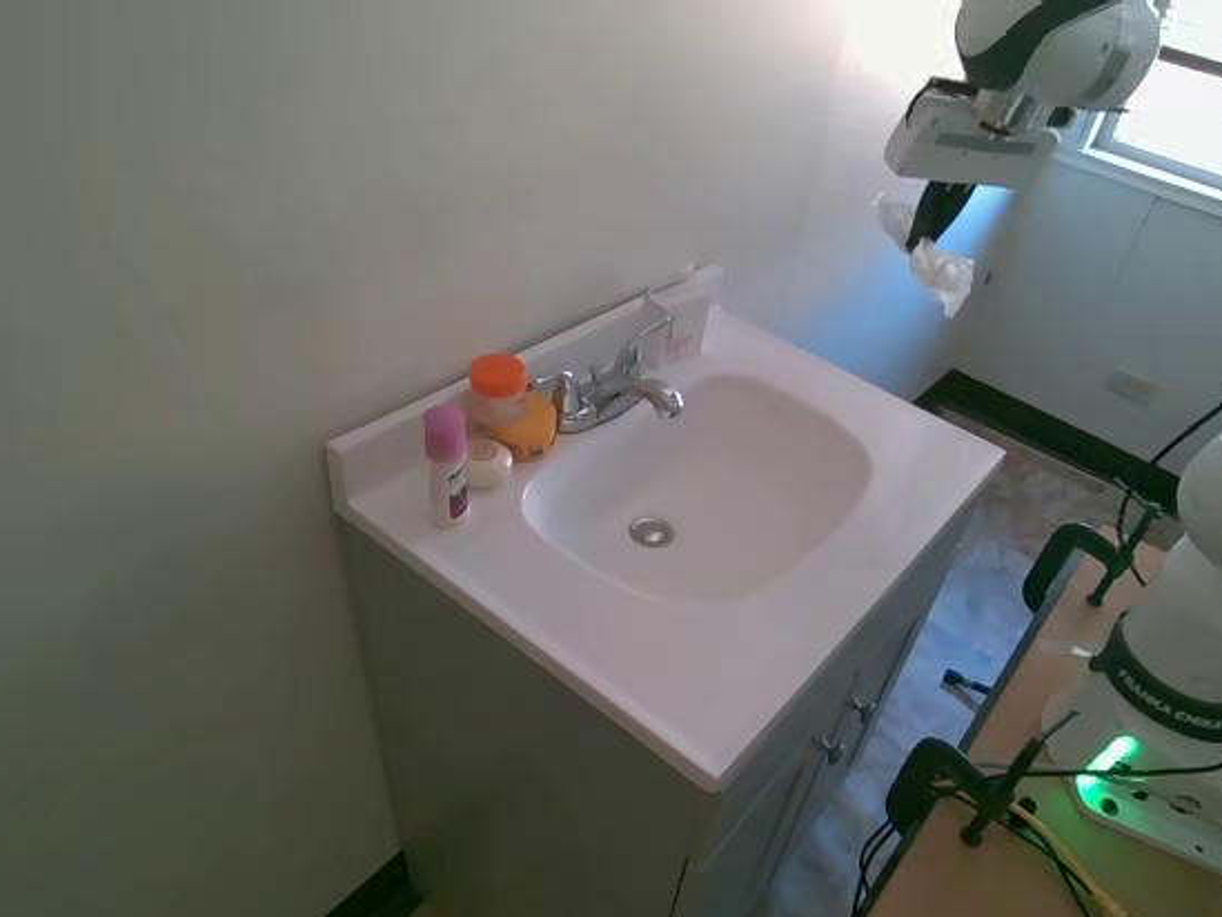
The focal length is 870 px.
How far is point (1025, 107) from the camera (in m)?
0.861
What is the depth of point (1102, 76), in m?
0.750
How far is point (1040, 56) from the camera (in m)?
0.721
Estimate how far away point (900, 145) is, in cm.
88.8
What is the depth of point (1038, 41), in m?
0.704
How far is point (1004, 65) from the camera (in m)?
0.726
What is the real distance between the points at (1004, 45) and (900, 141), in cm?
17.8
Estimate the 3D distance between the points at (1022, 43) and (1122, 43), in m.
0.101
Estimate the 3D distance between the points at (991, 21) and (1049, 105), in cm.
19.9
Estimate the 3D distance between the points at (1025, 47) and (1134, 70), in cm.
11.8
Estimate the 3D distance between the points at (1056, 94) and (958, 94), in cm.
12.7
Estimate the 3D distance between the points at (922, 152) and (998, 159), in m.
0.103
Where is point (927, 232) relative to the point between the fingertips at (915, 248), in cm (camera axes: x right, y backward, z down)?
0.5, 2.8, -0.9
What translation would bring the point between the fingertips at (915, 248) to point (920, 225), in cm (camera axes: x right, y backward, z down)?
-0.3, 2.9, -1.6
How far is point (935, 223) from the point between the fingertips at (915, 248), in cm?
4.0
